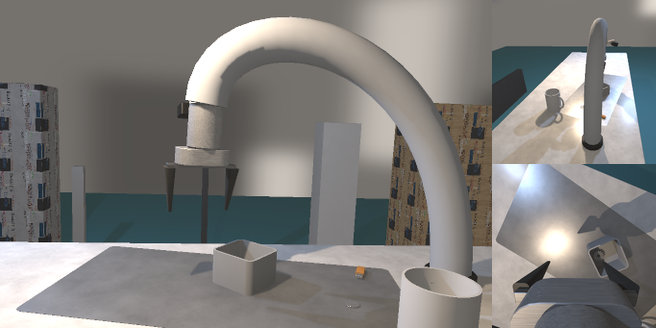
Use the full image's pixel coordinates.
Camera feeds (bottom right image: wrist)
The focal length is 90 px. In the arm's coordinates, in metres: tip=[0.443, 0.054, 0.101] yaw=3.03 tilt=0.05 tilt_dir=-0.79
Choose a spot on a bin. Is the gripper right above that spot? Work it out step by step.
Bin: at (610, 254)
Where the gripper would land: (577, 244)
Offset right in the picture: about 0.106 m
Offset up in the picture: about -0.029 m
Picture right, in the arm's axes = (cos(yaw), sin(yaw)) = (cos(3.03), sin(3.03)) = (-0.994, 0.111)
Picture up, in the arm's axes = (-sin(yaw), cos(yaw)) = (-0.111, -0.994)
Move = offset right * picture right + offset up * picture up = 0.106 * (-0.994, 0.111) + (-0.029) * (-0.111, -0.994) = (-0.102, 0.041) m
Goal = tip + move = (0.443, 0.054) + (-0.102, 0.041) = (0.341, 0.095) m
Length of the move = sqrt((-0.102)^2 + 0.041^2) = 0.110 m
Lined up (within 0.02 m)? 0.110 >= 0.02, so no
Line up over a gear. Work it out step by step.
Gear: at (599, 256)
Where the gripper would land: (577, 244)
Offset right in the picture: about 0.068 m
Offset up in the picture: about -0.035 m
Picture right, in the arm's axes = (cos(yaw), sin(yaw)) = (cos(3.03), sin(3.03)) = (-0.994, 0.111)
Picture up, in the arm's axes = (-sin(yaw), cos(yaw)) = (-0.111, -0.994)
Move = offset right * picture right + offset up * picture up = 0.068 * (-0.994, 0.111) + (-0.035) * (-0.111, -0.994) = (-0.064, 0.042) m
Goal = tip + move = (0.443, 0.054) + (-0.064, 0.042) = (0.379, 0.096) m
Length of the move = sqrt((-0.064)^2 + 0.042^2) = 0.077 m
Lined up before the move (within 0.02 m)? 0.077 >= 0.02, so no
